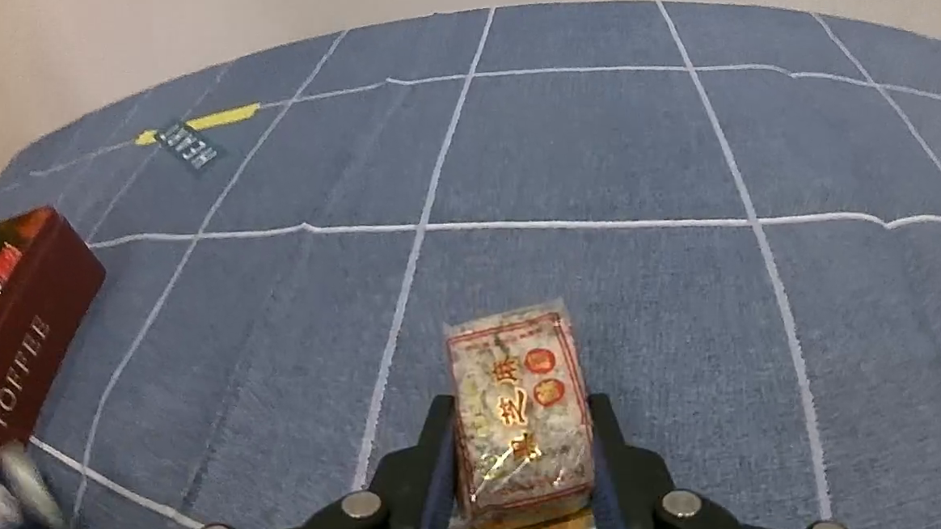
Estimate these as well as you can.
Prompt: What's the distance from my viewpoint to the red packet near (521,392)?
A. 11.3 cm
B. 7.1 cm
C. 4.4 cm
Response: A

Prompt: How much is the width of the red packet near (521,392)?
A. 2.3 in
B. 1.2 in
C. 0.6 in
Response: B

